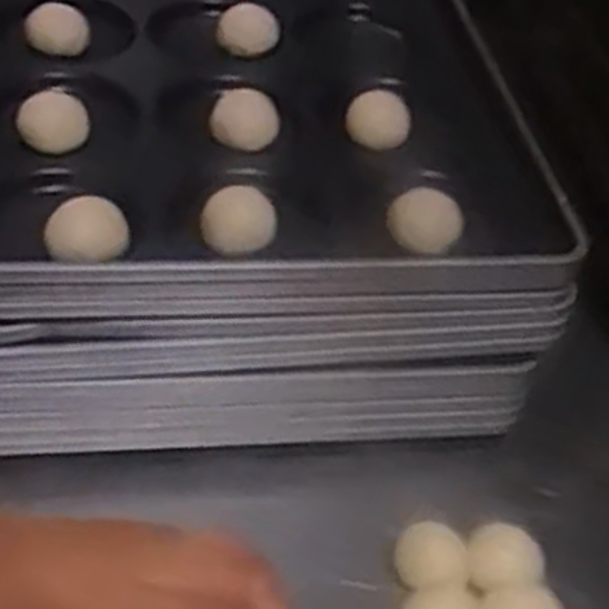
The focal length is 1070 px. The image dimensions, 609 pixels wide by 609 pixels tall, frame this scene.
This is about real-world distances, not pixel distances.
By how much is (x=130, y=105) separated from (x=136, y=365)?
0.217 m

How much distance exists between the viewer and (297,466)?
719 mm

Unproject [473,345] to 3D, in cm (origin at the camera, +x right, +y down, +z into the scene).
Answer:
(10.6, 2.5, 66.6)

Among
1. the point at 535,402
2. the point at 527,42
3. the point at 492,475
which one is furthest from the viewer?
the point at 527,42

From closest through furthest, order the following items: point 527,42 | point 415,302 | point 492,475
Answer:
point 415,302 < point 492,475 < point 527,42

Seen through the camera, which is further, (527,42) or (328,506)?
(527,42)

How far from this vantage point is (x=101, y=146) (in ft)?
2.366

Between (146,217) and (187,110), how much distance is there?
0.104 metres

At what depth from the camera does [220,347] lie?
0.634 metres

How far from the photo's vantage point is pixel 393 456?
2.369 feet

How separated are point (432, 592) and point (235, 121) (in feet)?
1.110

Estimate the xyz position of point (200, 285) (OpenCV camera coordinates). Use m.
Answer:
(-0.059, -0.011, 0.600)

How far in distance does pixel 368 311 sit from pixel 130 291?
14.1 centimetres

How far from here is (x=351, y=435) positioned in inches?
27.46

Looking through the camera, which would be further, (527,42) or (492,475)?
(527,42)

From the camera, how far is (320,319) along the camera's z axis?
2.072 ft

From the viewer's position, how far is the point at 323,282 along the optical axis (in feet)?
2.000

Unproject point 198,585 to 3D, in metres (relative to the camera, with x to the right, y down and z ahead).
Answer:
(-0.037, 0.097, 0.373)

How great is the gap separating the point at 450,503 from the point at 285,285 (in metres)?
0.198

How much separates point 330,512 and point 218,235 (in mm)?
191

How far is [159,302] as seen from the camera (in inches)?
23.78

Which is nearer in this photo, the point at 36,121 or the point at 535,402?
the point at 36,121

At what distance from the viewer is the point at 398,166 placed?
0.726m
